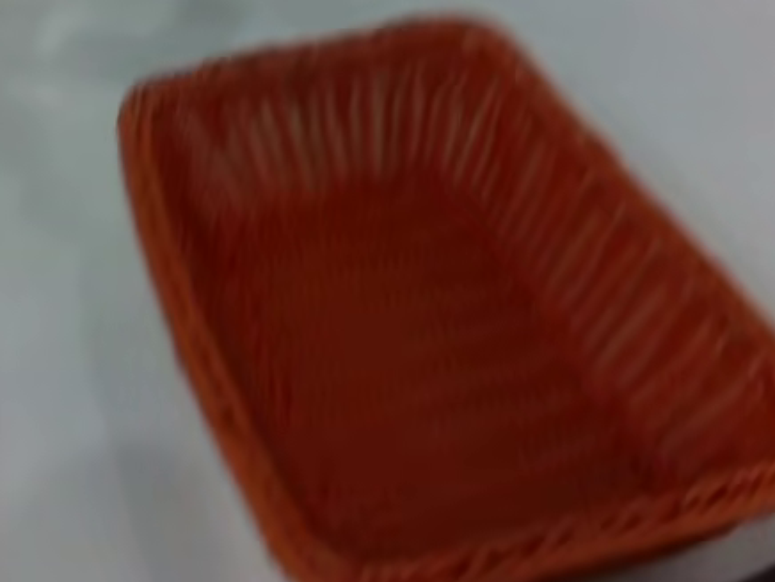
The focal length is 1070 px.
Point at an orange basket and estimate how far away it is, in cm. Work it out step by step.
Location: (479, 379)
Edges: (192, 387), (674, 227)
Apparent size = √((674 − 192)² + (387 − 227)²) = 508 px
Real size ≈ 20.1 cm
Depth = focal length × real size / apparent size = 1070 × 20.1 / 508 = 42.3 cm
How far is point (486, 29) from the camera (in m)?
0.521
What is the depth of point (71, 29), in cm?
70.5
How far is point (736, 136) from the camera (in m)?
0.606
